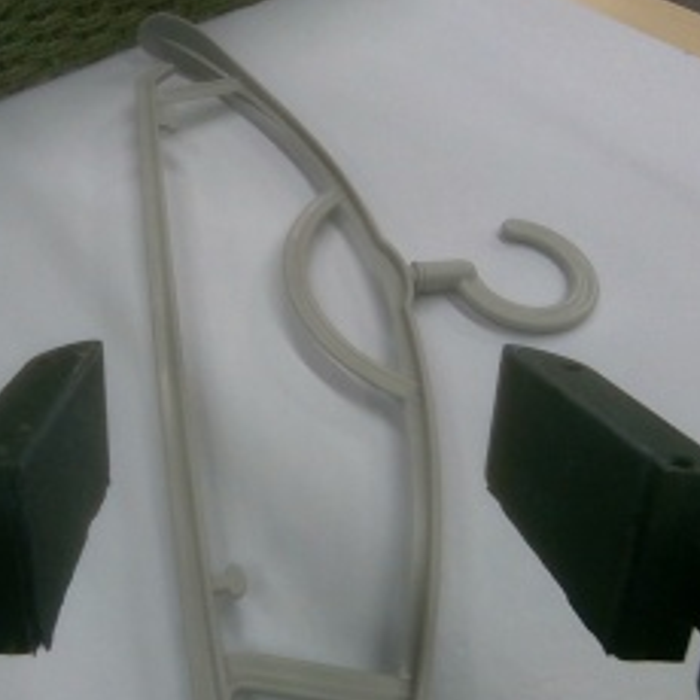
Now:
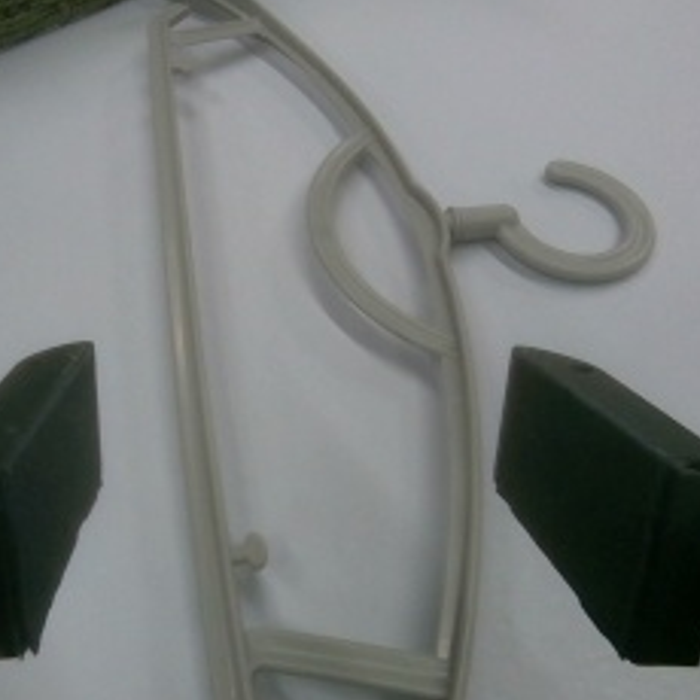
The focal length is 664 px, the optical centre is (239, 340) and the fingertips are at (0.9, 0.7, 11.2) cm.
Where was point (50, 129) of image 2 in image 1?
[41, 178]
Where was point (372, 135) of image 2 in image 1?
[344, 192]
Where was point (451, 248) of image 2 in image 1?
[415, 298]
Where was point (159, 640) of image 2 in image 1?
[146, 665]
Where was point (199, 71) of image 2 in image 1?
[183, 127]
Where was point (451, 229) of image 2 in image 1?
[415, 282]
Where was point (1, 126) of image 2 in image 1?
out of view
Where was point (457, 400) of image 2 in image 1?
[419, 440]
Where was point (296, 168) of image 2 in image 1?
[273, 221]
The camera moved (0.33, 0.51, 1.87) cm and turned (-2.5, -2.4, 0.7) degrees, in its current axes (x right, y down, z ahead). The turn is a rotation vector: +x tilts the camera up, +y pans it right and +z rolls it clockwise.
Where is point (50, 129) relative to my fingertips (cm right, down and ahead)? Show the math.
Match in image 1: (41, 178)
Lens distortion: small
Corrected for the turn = (41, 178) rotated by (2.5, 2.4, -0.7) degrees = (67, 151)
Shift in y = 151 − 129 = 22 px
Pixels from centre = 151 − 340 = -189 px
Depth = (focal length × move down − pixels from centre × move ahead) ÷ shift = (664 × 0.51 − (-189) × 1.87) ÷ 22 = (338.64 − (-353.43)) ÷ 22 = 692.07 ÷ 22 = 31.5 cm
Right of the camera = (x − centre x) × depth ÷ focal length = (50 − 239) × 31.5 ÷ 664 = -9.0 cm
Down from the camera = (y − centre y) × depth ÷ focal length = (129 − 340) × 31.5 ÷ 664 = -10.0 cm
From the fingertips = (right, down, depth) − fingertips = (-9.0, -10.0, 31.5) − (0.9, 0.7, 11.2) = (-9.9, -10.7, 20.3) cm
Is that point where the fingertips would close? no
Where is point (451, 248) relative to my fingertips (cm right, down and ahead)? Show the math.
Match in image 1: (415, 298)
Lens distortion: small
Corrected for the turn = (415, 298) rotated by (2.5, 2.4, -0.7) degrees = (445, 266)
Shift in y = 266 − 248 = 18 px
Pixels from centre = 266 − 340 = -74 px
Depth = (focal length × move down − pixels from centre × move ahead) ÷ shift = (664 × 0.51 − (-74) × 1.87) ÷ 18 = (338.64 − (-138.38)) ÷ 18 = 477.02 ÷ 18 = 26.5 cm
Right of the camera = (x − centre x) × depth ÷ focal length = (451 − 239) × 26.5 ÷ 664 = 8.5 cm
Down from the camera = (y − centre y) × depth ÷ focal length = (248 − 340) × 26.5 ÷ 664 = -3.7 cm
From the fingertips = (right, down, depth) − fingertips = (8.5, -3.7, 26.5) − (0.9, 0.7, 11.2) = (7.6, -4.4, 15.3) cm
Is that point where the fingertips would close? no
